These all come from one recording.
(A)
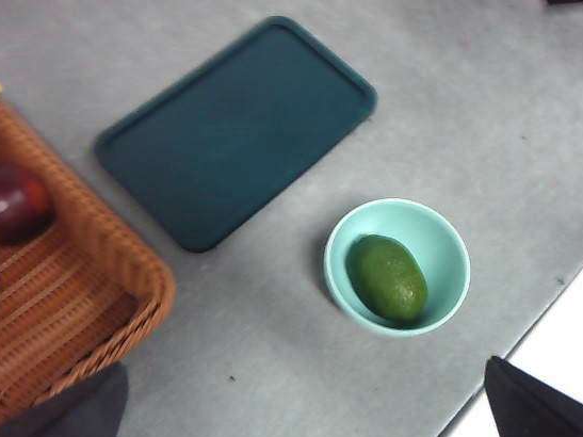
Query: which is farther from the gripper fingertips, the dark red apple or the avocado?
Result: dark red apple
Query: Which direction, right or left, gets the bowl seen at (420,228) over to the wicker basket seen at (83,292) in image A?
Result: left
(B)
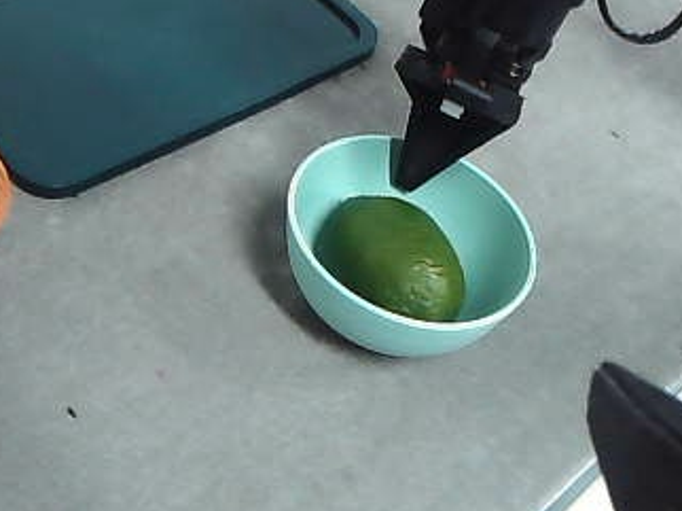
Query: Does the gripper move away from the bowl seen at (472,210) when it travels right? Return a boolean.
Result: false
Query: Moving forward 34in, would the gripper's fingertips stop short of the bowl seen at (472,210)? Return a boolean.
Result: false
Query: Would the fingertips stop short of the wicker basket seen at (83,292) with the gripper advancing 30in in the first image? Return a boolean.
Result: false
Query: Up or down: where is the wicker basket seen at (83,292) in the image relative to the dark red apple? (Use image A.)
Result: down
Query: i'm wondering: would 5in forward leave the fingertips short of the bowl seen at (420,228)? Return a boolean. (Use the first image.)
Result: true
